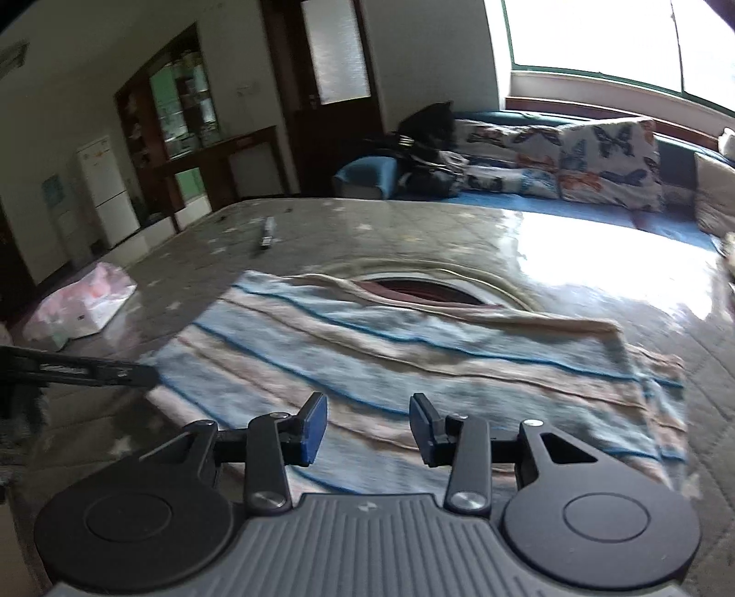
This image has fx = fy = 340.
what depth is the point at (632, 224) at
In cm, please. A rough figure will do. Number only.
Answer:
106
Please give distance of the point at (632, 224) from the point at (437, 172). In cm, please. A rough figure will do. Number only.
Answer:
89
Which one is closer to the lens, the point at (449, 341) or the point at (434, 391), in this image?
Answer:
point at (434, 391)
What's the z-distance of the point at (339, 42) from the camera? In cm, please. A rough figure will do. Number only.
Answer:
202
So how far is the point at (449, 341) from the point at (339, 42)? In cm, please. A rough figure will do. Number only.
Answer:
280
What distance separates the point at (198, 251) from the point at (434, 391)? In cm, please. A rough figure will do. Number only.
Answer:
49
